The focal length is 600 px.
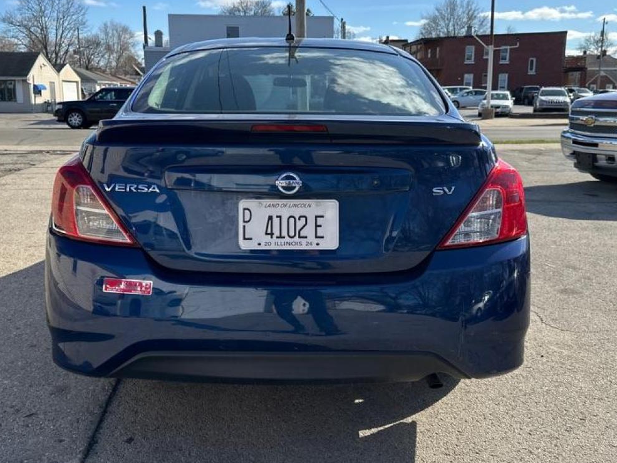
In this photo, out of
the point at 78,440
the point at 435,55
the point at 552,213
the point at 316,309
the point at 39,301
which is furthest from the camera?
the point at 435,55

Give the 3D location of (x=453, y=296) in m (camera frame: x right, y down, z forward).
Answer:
(0.51, 0.23, 2.15)

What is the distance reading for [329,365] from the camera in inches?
84.7

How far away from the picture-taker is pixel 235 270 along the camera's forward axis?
2130 millimetres

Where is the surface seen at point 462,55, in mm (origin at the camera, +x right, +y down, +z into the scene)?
(15777, -18078, 61339)

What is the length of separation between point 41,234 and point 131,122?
165 inches

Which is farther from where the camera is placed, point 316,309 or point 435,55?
point 435,55

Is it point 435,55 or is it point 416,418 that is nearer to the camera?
point 416,418

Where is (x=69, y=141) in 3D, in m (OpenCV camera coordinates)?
(-6.80, -2.55, 16.81)

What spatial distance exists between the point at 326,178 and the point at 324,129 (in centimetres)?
18

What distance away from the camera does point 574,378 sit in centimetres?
320

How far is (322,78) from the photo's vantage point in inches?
119

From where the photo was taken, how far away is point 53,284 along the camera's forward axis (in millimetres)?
2265

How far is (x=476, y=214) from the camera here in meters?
2.21

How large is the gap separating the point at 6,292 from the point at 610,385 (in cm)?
387

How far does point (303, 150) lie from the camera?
83.4 inches

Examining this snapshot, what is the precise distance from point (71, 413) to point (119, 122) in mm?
1397

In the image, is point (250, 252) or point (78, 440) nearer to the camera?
point (250, 252)

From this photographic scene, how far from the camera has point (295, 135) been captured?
2136mm

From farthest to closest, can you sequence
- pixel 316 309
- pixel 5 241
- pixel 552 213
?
pixel 552 213 > pixel 5 241 > pixel 316 309

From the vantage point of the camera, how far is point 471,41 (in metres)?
60.8

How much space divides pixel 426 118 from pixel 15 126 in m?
27.4

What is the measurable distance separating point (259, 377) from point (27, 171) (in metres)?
9.29
